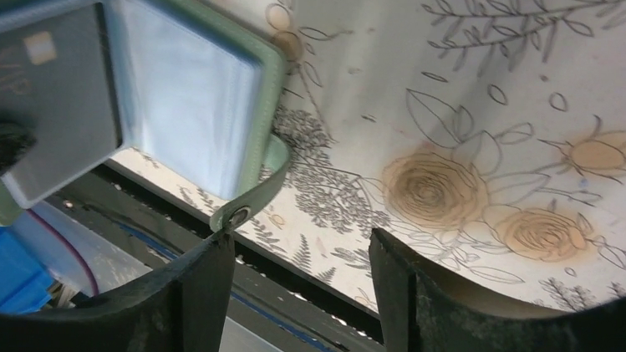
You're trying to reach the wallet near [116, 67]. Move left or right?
Left
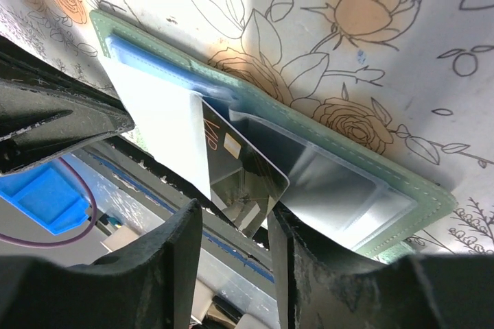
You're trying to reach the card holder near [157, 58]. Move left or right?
Left
